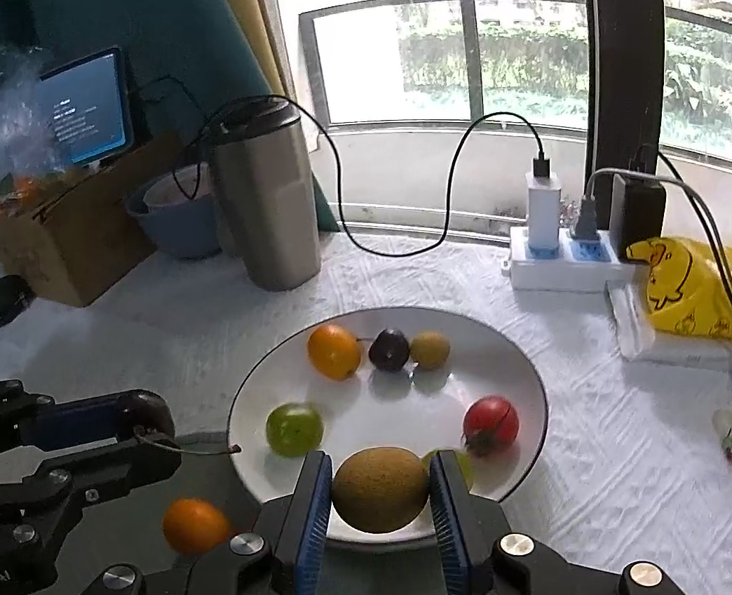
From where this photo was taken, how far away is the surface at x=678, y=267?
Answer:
240mm.
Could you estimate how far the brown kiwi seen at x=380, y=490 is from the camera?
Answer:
105mm.
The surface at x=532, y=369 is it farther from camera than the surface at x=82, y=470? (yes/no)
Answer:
Yes.
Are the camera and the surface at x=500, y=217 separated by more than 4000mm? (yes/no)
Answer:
No.
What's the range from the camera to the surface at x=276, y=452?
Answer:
226mm.
